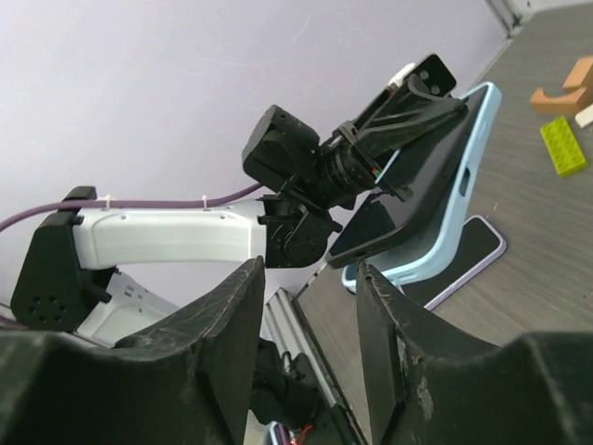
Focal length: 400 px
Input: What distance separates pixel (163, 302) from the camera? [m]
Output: approximately 0.482m
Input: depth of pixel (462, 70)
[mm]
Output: approximately 809mm
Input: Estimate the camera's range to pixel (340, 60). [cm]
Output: approximately 73.7cm
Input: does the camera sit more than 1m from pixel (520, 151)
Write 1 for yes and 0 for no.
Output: 0
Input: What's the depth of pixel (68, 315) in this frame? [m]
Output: approximately 0.400m
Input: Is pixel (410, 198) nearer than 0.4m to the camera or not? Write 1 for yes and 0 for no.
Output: 1
